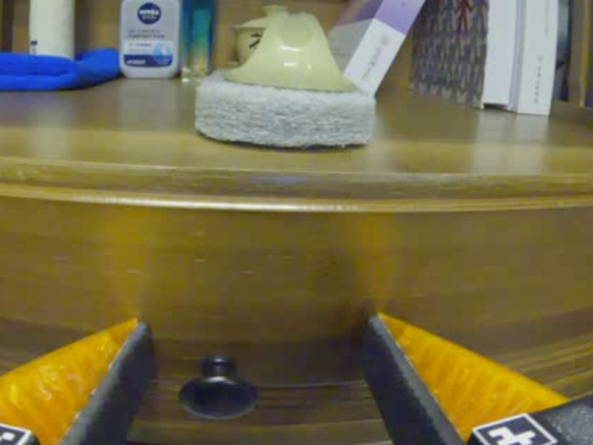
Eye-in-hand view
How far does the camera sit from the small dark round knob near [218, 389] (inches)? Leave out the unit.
5.6

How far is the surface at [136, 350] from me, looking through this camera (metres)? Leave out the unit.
0.127

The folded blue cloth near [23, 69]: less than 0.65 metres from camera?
yes

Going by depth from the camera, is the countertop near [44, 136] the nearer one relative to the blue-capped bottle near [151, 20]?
yes

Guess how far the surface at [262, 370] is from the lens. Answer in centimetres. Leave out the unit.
15.9

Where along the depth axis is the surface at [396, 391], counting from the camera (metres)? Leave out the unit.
0.117

